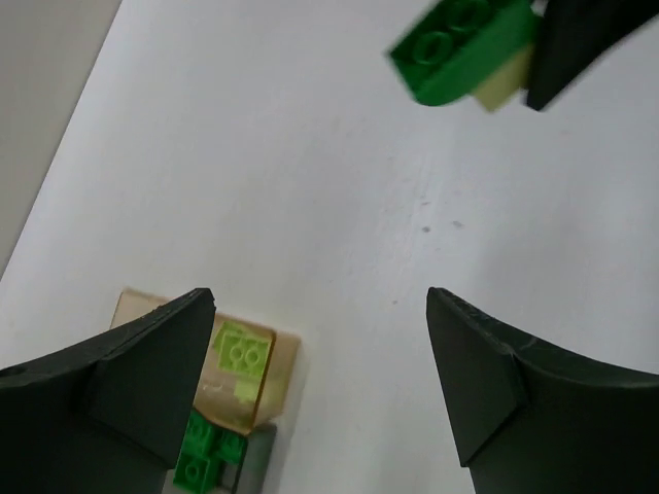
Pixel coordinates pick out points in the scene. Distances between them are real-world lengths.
pixel 131,259 / pixel 520,32 distance - 42.9 centimeters
pixel 87,365 / pixel 520,378 distance - 8.3 centimeters
pixel 563,474 / pixel 384,43 distance - 42.9 centimeters
nearest to cam (pixel 520,378|pixel 131,259) - pixel 520,378
less depth (pixel 384,43 vs pixel 87,365) - pixel 87,365
pixel 563,474 depth (from camera) - 6.6 centimeters
measured depth of pixel 158,449 - 10.5 centimeters
